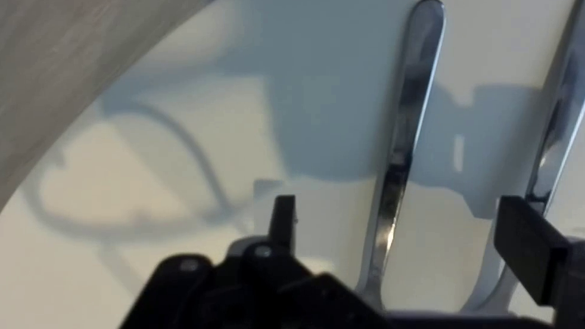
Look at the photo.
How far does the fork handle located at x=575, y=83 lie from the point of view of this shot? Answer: Approximately 6.2 in
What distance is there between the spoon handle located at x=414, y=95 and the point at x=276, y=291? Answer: Approximately 4.3 in
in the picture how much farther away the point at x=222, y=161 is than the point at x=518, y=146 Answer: Approximately 1.5 in
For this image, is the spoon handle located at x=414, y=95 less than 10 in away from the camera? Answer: Yep
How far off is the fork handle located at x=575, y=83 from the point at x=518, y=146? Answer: Approximately 1.2 in
